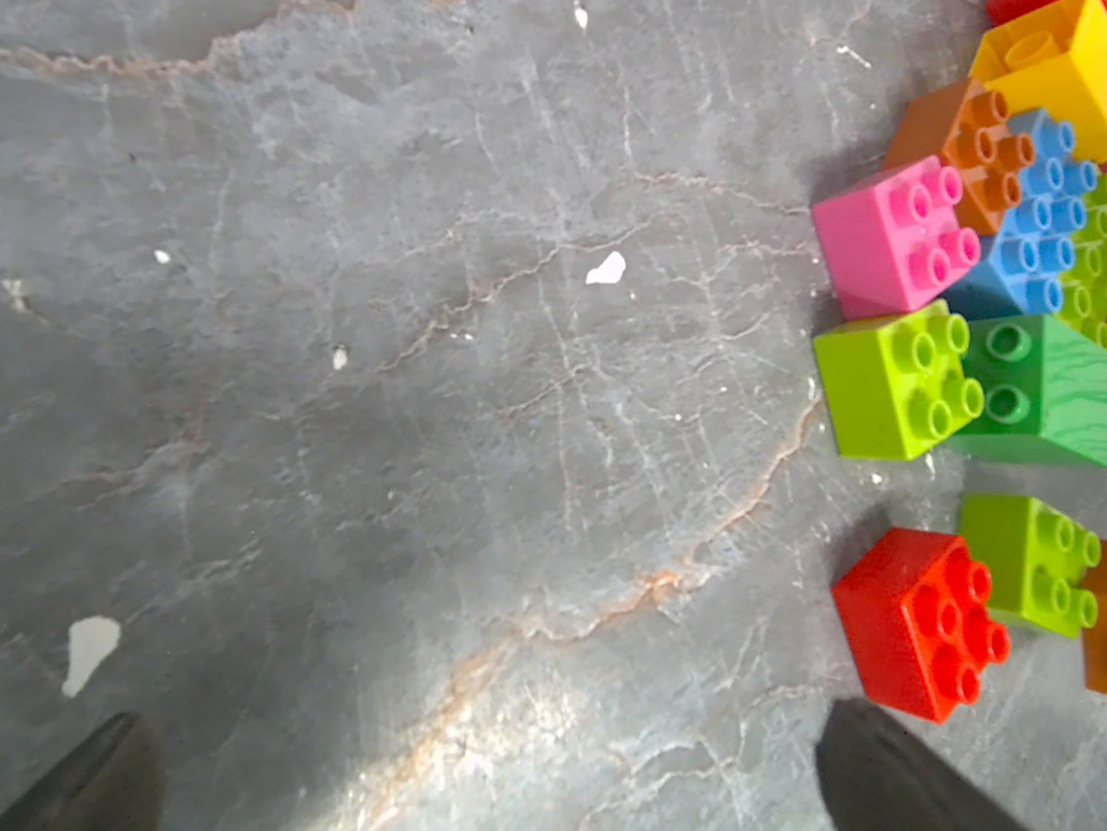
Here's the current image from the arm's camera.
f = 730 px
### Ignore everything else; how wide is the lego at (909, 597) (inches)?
1.4

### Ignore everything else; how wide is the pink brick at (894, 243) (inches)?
1.5

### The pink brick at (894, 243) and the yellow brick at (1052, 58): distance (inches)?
4.1

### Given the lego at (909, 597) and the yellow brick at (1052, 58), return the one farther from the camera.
yellow brick

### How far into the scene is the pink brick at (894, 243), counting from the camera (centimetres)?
18.4

